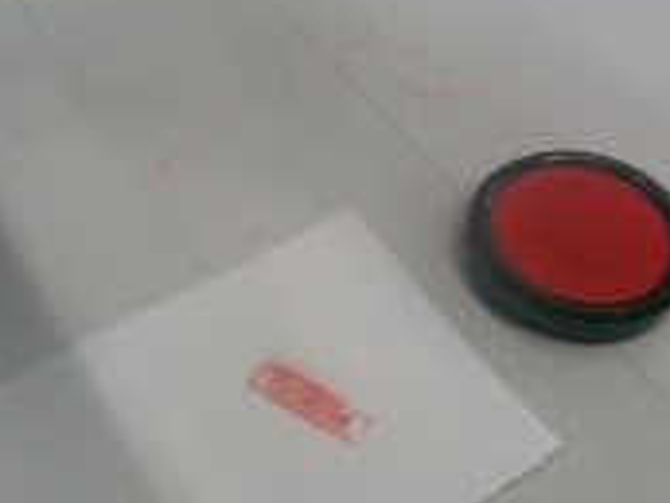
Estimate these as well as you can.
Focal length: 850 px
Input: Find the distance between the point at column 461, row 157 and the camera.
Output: 30.6 cm
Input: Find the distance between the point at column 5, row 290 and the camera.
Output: 26.1 cm
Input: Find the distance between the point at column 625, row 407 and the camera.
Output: 24.8 cm
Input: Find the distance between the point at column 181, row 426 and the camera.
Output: 23.6 cm
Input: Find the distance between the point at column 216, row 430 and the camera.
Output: 23.5 cm
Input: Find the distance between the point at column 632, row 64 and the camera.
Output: 34.2 cm
